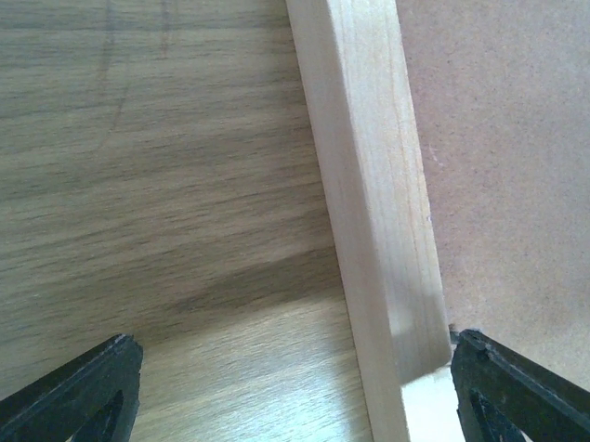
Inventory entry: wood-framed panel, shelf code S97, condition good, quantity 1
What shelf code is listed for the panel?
S97
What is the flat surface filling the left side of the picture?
It is a brown surface with a wood grain pattern, like a tabletop.
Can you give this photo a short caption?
Pale wooden strip edging a brown panel
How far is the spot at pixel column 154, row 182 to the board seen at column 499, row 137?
11.0 centimeters
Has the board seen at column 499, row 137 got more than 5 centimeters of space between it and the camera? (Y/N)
Y
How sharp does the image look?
Somewhat soft, with a little graininess
